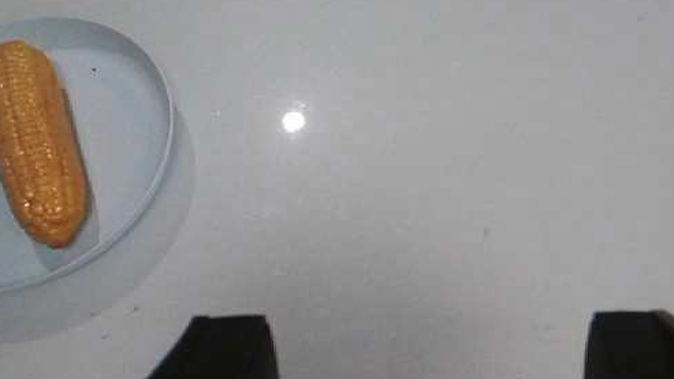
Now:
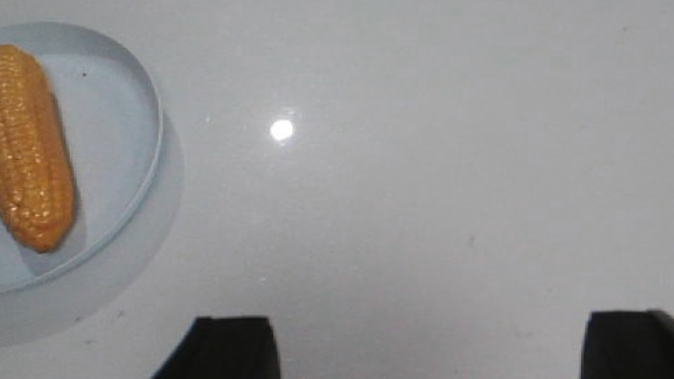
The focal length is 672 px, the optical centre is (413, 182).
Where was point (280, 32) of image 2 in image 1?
[290, 25]
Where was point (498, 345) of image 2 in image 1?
[511, 338]
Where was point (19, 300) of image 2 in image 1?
[34, 295]
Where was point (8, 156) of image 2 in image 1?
[20, 152]
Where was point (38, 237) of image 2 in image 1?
[52, 233]
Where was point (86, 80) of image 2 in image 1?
[97, 75]
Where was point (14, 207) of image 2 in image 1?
[27, 203]
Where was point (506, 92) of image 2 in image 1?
[517, 83]
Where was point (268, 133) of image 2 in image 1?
[279, 126]
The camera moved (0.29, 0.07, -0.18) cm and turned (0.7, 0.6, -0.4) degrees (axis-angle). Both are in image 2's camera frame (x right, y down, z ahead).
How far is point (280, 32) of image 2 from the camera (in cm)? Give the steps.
Match in image 1: (290, 25)
Lens distortion: small
With the camera's turn undone = (290, 25) rotated by (-0.7, -0.6, 0.4) degrees = (284, 32)
Disparity in x = 284 - 280 = 4 px, too small to triangulate
Depth ≈ 46.7 cm
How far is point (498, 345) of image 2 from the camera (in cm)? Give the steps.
Match in image 1: (511, 338)
Lens distortion: small
With the camera's turn undone = (511, 338) rotated by (-0.7, -0.6, 0.4) degrees = (503, 347)
Disparity in x = 503 - 498 = 5 px, too small to triangulate
Depth ≈ 37.0 cm
